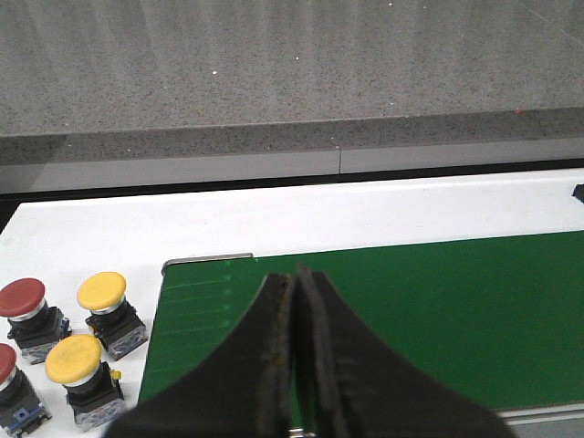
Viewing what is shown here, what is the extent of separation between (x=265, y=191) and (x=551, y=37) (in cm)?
49.2

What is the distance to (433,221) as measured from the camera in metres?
0.523

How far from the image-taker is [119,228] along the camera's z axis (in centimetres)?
53.5

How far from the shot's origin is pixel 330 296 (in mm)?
95

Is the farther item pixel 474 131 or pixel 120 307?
pixel 474 131

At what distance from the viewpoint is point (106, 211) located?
56.1cm

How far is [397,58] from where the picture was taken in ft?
2.149

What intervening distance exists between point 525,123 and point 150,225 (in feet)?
1.527

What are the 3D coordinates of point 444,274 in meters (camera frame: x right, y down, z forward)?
(0.127, 0.063, 0.375)

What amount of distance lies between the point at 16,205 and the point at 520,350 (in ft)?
1.937

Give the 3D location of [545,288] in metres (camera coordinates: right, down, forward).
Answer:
(0.200, 0.072, 0.358)

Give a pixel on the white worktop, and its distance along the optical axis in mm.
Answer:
(274,223), 532 mm

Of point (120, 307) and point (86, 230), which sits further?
point (86, 230)

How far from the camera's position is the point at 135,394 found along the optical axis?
0.374 m

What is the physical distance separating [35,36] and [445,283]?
70.3 centimetres

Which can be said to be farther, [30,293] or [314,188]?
[314,188]

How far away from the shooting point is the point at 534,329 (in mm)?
330

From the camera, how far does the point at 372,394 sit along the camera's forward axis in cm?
5.8
